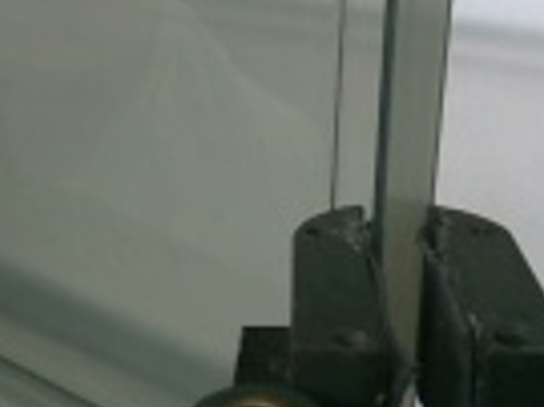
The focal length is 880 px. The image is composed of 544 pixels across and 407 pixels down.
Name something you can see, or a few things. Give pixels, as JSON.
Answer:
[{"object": "clear lid", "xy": [74, 126]}]

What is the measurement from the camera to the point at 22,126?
15.8 cm

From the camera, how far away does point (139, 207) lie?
0.470 ft

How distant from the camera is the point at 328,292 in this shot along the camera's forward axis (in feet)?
0.283

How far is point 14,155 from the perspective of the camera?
0.162m

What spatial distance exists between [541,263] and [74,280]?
9.4 centimetres

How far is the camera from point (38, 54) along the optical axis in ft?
0.491

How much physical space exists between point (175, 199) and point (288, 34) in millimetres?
36

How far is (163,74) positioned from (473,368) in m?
0.073

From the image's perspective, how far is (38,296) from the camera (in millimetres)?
169

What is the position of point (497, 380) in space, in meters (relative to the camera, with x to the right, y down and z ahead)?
(0.019, 0.015, 0.074)

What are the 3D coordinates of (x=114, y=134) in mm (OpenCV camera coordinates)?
(-25, -11, 142)

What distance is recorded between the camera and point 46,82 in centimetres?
15.0

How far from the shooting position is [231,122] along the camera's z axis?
12.4 centimetres
